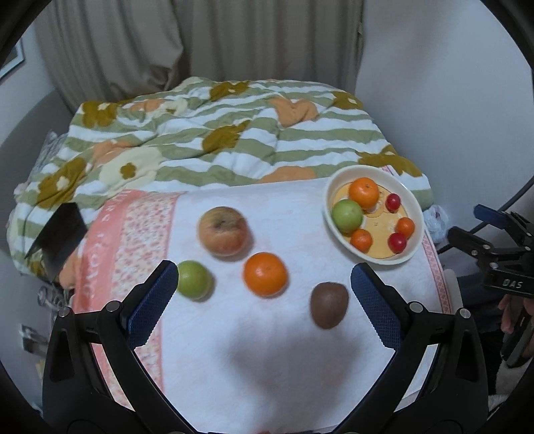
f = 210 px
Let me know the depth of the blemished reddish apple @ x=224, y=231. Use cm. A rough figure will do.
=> 26 cm
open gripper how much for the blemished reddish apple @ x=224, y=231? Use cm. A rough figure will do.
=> 7 cm
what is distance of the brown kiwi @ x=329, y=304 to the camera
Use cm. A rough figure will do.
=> 22 cm
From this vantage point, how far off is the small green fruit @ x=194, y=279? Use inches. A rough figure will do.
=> 9 in
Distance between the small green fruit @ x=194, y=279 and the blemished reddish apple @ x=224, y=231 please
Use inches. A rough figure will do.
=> 3 in
